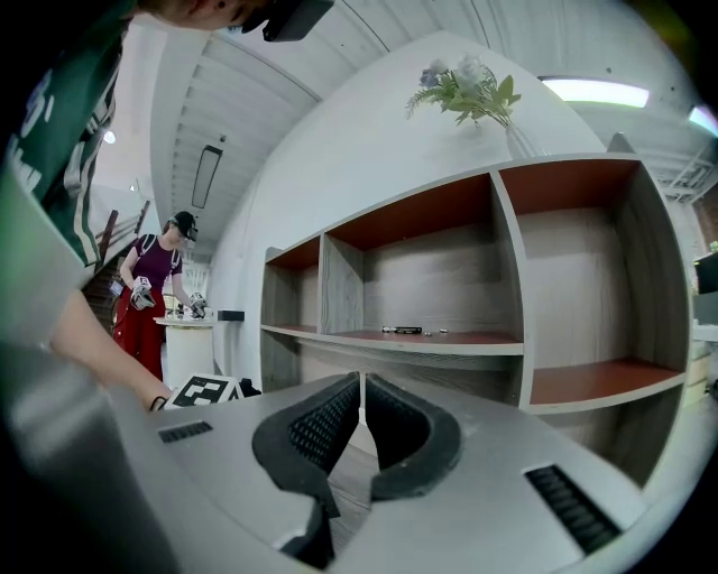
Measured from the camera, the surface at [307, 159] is 0.85 metres away.
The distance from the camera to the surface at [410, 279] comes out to 0.37 metres.
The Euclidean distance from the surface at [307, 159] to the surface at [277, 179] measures 0.46 metres.
